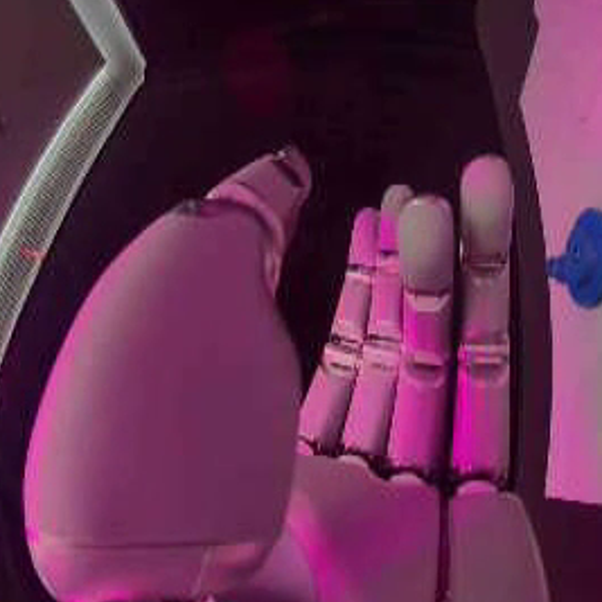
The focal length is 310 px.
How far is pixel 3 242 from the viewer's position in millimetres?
899

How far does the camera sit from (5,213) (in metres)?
0.897

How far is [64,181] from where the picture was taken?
3.545ft

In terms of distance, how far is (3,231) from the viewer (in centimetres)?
89.7

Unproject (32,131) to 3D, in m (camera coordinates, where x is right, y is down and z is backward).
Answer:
(-1.184, -0.585, -0.935)

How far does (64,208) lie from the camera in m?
1.104

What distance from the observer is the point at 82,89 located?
3.527 ft

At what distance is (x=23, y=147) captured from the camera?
916 mm

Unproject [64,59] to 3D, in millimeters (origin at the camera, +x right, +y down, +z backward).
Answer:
(-1104, -897, -974)

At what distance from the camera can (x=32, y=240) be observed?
3.291ft

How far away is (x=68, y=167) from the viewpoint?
3.562 ft
